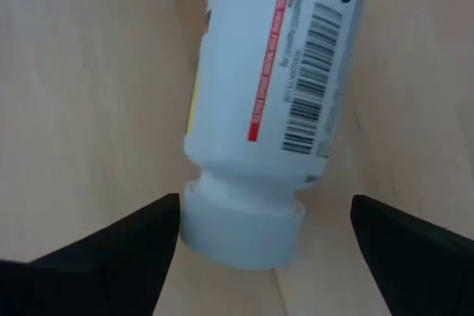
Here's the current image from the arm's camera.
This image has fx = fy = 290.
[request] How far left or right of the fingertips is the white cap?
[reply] Estimate: 1.0 cm left.
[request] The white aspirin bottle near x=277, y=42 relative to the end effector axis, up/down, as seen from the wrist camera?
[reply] I'd say 5.9 cm up.
